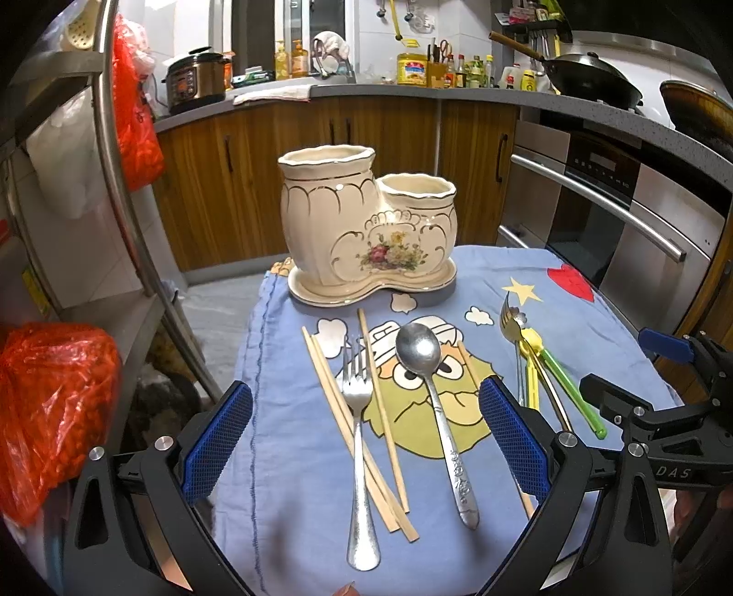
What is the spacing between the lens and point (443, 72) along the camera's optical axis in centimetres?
105.4

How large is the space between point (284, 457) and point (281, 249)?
1133mm

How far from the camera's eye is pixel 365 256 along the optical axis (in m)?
0.252

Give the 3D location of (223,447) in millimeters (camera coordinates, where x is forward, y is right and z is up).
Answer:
(79, -49, -49)

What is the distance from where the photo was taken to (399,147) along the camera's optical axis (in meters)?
1.016

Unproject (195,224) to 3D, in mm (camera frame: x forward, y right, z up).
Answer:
(1007, -729, 334)

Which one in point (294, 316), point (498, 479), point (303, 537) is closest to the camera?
point (303, 537)

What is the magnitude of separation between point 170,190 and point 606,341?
1351mm

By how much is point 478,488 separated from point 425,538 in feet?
0.165

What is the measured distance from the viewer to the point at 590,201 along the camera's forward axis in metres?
0.424

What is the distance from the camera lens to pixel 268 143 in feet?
2.921

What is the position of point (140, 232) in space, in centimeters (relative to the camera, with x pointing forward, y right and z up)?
(34.1, -37.1, 11.6)

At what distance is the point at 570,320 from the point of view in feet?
0.886

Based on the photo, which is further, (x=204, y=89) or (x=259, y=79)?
(x=259, y=79)

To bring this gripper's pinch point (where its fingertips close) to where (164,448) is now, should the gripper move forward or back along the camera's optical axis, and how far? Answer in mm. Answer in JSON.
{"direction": "back", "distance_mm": 71}

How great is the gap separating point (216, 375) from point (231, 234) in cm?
59.9

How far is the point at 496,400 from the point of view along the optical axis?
9.3cm

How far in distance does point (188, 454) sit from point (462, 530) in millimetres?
164

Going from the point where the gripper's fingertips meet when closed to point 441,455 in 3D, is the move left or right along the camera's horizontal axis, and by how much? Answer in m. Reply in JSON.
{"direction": "right", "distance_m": 0.052}

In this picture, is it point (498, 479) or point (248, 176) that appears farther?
point (248, 176)

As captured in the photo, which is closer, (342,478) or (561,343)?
(342,478)

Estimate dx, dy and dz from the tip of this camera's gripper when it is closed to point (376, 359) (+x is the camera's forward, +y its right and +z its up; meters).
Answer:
(0.113, 0.008, -0.014)

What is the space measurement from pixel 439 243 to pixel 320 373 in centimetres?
15.9

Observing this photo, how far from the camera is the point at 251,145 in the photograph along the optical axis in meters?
0.876

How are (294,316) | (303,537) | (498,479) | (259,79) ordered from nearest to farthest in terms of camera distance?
1. (303,537)
2. (498,479)
3. (294,316)
4. (259,79)

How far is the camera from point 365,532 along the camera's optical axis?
5.15 inches

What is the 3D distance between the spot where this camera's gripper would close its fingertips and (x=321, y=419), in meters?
0.090
